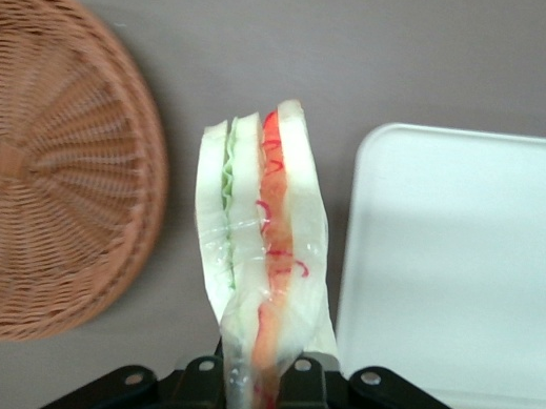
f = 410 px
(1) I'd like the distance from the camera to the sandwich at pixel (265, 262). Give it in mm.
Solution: The sandwich at pixel (265, 262) sits about 146 millimeters away.
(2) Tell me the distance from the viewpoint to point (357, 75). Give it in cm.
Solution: That's 34.3 centimeters.
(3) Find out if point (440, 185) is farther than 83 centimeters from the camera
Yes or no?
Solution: No
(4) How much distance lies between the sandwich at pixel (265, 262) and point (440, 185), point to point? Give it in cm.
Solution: Around 25.6 centimeters, point to point.
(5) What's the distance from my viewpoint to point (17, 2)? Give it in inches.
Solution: About 12.3 inches from the camera.
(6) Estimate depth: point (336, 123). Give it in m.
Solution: The depth is 0.351 meters.
